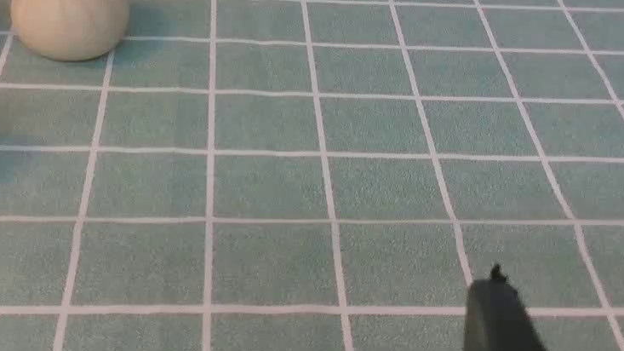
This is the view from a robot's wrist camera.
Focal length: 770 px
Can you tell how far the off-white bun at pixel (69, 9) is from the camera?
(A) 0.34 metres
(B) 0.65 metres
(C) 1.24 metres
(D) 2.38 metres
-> A
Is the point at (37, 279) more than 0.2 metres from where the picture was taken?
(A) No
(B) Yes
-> B
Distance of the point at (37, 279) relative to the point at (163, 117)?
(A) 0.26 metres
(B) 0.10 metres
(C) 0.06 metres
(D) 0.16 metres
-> B
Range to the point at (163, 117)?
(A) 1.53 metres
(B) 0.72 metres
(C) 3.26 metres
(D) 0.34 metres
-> D
